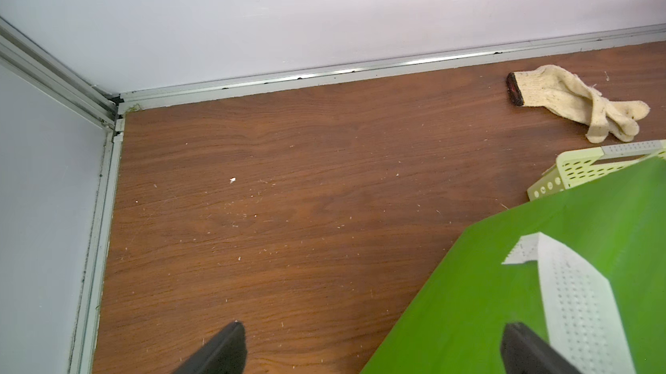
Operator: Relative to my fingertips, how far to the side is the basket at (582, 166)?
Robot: 27.0 centimetres to the right
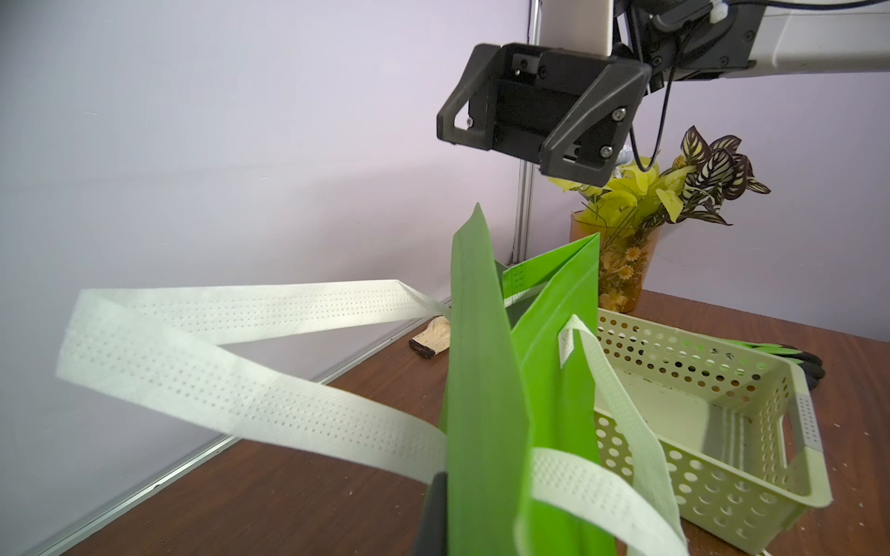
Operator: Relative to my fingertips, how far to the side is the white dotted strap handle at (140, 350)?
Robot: 8.8 centimetres to the left
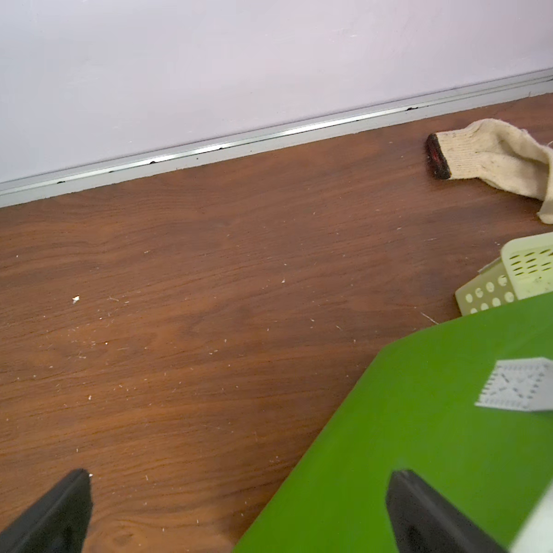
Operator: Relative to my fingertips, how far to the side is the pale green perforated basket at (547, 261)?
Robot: 31.2 centimetres to the right
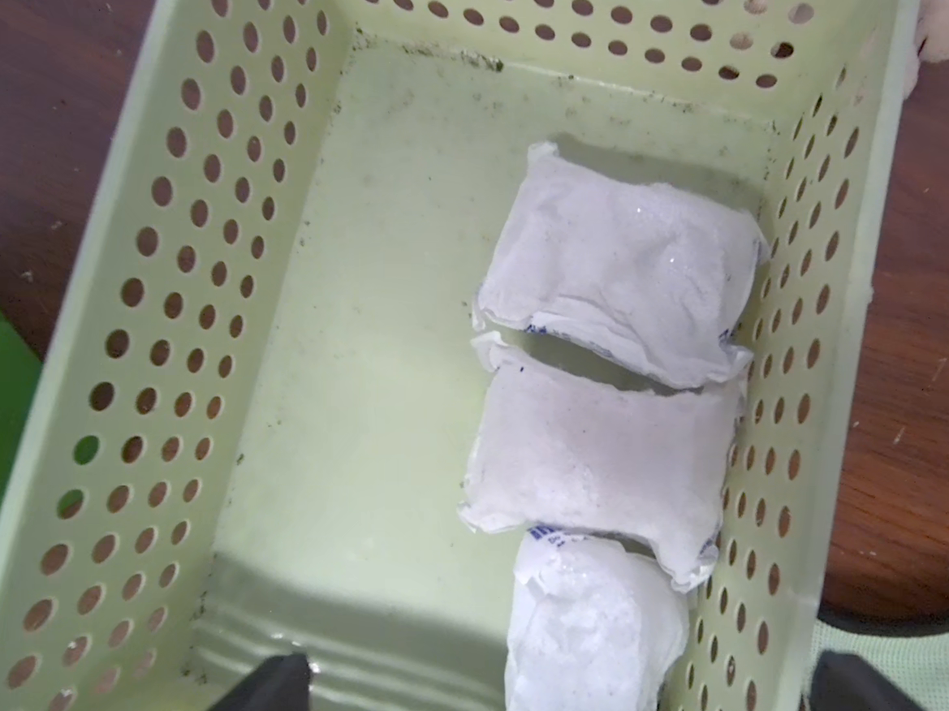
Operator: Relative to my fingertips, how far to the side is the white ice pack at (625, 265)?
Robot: 3.2 centimetres to the right
